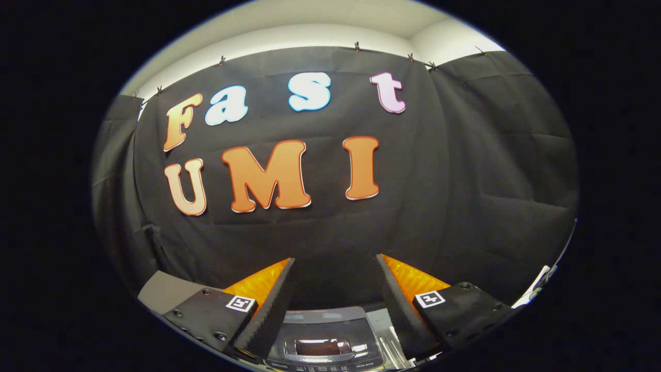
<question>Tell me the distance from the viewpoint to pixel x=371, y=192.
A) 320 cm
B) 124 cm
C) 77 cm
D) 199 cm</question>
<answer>C</answer>
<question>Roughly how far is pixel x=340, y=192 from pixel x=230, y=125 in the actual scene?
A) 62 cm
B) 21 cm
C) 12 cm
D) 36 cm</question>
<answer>A</answer>
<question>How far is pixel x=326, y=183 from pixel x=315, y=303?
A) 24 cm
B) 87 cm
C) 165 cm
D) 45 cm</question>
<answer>B</answer>
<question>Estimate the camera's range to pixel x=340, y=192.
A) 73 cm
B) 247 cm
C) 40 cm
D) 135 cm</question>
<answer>A</answer>
